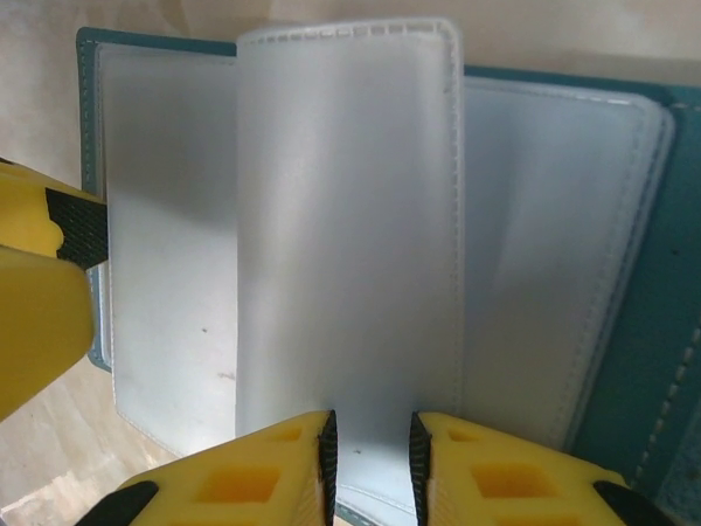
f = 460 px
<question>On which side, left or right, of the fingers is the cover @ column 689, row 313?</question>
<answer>Right, as far as I can tell.</answer>
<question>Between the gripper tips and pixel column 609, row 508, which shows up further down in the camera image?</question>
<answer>Pixel column 609, row 508 is further down in the camera image.</answer>
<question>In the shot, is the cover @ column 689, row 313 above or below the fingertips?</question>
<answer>The cover @ column 689, row 313 appears above the fingertips in the shot.</answer>
